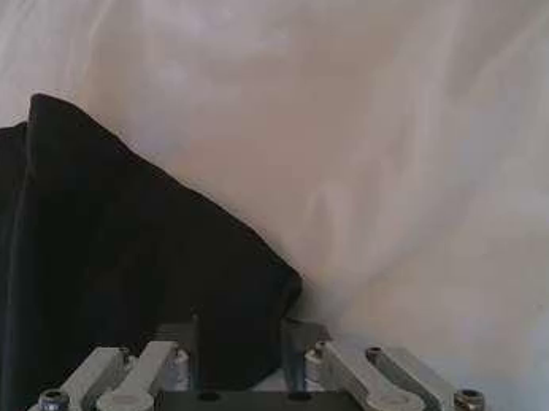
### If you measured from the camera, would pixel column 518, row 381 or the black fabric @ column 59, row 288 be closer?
Pixel column 518, row 381.

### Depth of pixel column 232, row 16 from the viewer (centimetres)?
37.6 cm.

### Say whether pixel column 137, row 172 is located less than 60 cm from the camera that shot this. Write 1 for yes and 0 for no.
1

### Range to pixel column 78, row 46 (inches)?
18.9 in.

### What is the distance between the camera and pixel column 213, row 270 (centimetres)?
23.8 cm.

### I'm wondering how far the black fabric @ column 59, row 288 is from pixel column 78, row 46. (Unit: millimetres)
255 mm.

